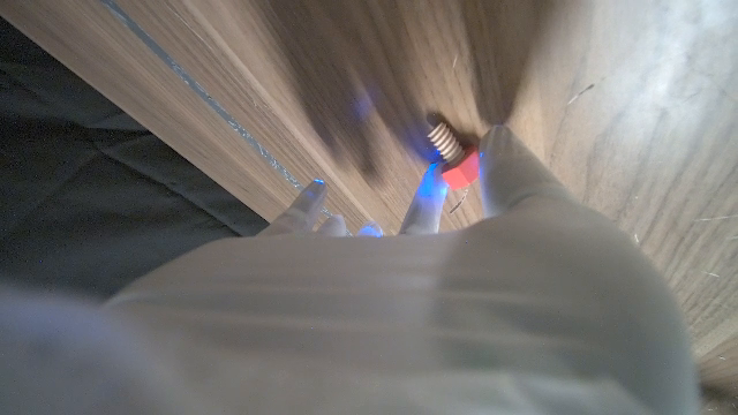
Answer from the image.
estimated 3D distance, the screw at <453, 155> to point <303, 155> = 15.4 centimeters
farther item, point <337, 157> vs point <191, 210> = point <191, 210>
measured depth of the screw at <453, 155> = 14.7 centimeters
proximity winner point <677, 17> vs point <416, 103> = point <677, 17>
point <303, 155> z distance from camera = 24.8 centimeters
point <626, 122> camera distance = 10.6 centimeters
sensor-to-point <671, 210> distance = 12.9 centimeters
